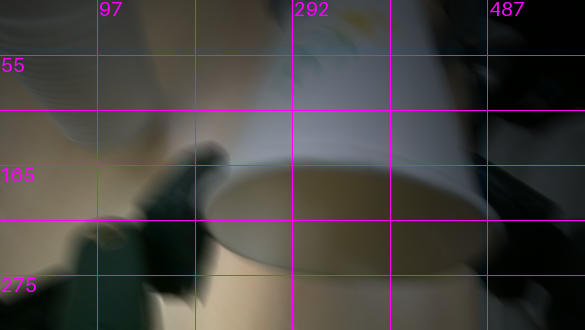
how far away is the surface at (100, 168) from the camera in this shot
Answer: Depth: 21.8 cm.
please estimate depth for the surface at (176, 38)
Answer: 28.8 cm from the camera.
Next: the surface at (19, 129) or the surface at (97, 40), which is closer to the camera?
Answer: The surface at (97, 40) sits closer.
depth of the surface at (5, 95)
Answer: About 23.1 cm from the camera.
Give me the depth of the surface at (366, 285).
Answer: Its depth is about 21.3 cm.
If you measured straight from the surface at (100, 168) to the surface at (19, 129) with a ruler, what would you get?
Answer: Around 6.5 cm.
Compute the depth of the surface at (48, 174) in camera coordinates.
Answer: Somewhere near 21.0 cm.
